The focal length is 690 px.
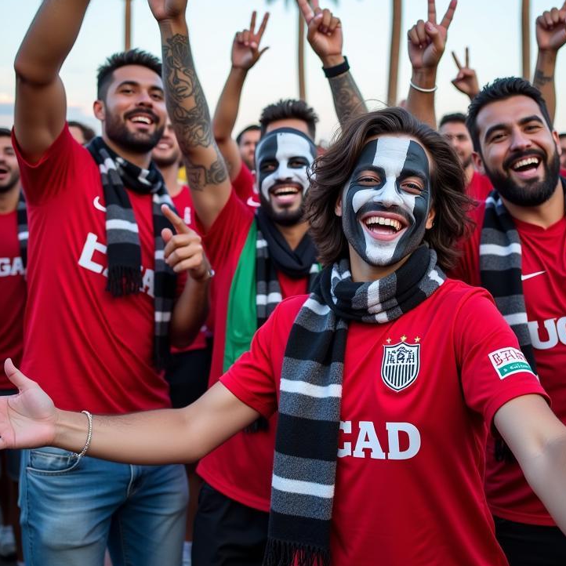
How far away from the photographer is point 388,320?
2.10 m

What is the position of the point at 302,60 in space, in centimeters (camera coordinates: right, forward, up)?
(68, 2426, 792)

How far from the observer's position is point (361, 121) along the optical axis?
2.42 meters

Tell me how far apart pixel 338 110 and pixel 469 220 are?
4.01 feet

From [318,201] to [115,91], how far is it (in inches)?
64.7

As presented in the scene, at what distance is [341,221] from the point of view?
2489mm

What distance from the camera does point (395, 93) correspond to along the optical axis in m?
19.6

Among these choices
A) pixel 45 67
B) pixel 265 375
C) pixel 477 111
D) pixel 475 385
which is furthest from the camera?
pixel 477 111

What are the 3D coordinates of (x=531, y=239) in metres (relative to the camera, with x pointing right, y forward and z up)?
(1.07, 2.94, 0.19)

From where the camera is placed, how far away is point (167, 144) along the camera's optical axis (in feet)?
19.5

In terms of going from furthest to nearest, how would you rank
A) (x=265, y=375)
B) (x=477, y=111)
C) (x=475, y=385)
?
1. (x=477, y=111)
2. (x=265, y=375)
3. (x=475, y=385)

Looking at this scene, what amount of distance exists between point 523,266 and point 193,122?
5.29 feet

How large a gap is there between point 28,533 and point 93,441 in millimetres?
1182

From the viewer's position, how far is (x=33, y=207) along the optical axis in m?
3.21

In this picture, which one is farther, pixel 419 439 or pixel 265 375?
pixel 265 375

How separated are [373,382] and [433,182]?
80cm

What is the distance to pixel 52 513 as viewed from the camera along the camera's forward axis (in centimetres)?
293

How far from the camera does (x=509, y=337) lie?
1.90 metres

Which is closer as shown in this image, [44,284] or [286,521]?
[286,521]

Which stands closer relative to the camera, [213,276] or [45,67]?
[45,67]

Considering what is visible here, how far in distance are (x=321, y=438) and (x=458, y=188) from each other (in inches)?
42.0

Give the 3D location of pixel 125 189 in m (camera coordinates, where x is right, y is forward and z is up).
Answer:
(-0.78, 3.42, 0.46)

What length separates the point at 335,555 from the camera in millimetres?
2042
